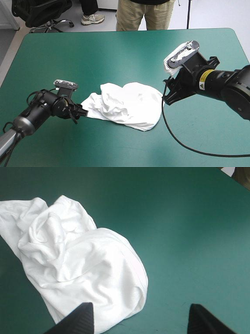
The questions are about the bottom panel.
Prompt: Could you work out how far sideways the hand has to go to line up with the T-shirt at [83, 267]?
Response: To be in line with the T-shirt at [83, 267], the fingertips should slide 10.4 cm left.

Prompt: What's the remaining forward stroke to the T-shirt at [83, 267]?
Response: To be level with the T-shirt at [83, 267], the gripper must still advance 26.4 cm.

